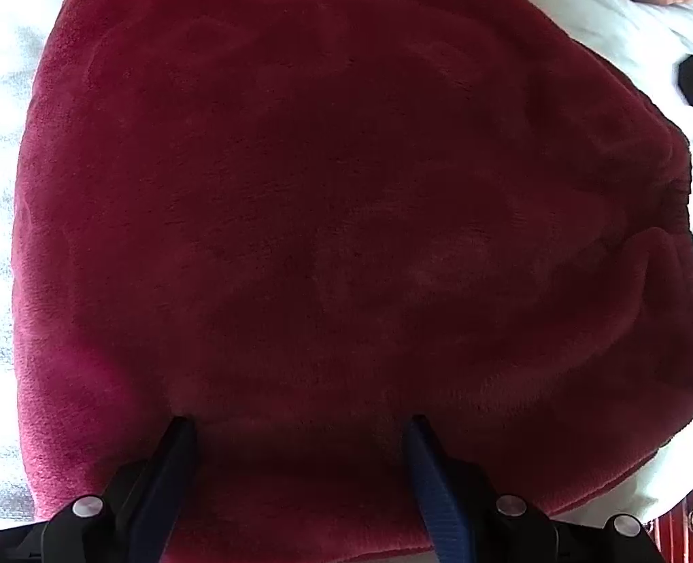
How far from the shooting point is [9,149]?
0.603ft

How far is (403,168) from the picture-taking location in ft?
0.47

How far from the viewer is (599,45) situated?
1.391 feet

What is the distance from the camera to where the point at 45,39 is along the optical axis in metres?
0.22

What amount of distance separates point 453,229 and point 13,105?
27.4 centimetres

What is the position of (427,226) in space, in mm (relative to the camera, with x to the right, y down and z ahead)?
(27, -19, 140)

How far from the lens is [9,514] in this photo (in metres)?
0.14

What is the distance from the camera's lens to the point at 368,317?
13.5 centimetres

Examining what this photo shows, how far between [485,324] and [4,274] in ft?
0.76

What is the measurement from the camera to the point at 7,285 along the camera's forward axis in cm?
16.8

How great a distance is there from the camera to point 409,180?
0.14 m

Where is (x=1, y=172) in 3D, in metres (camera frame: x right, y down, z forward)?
(-0.200, -0.071, 0.180)

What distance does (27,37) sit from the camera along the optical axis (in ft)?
0.70

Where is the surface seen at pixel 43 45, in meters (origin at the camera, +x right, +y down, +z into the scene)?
(-0.216, -0.184, 0.214)
